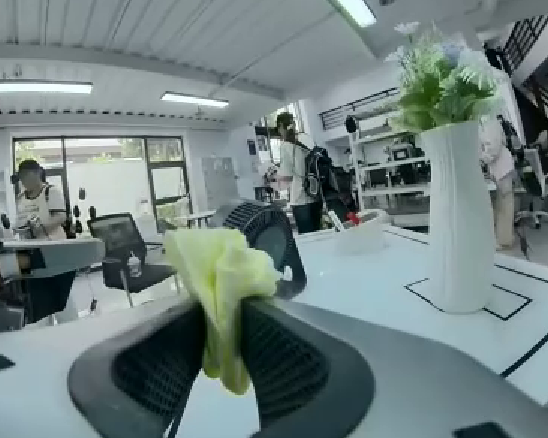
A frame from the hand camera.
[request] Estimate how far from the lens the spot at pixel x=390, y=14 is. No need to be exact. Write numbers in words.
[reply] two hundred sixteen centimetres
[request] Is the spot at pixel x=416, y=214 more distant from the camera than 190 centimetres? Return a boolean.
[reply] true
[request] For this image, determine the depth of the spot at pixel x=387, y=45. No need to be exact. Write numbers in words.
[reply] two hundred ninety-three centimetres
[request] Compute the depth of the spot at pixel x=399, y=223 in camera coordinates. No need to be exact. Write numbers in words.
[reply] three hundred thirty-one centimetres
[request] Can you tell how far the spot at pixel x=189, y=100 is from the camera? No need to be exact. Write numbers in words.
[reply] two hundred eighty-eight centimetres
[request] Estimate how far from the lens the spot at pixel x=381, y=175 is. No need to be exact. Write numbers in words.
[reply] four hundred one centimetres
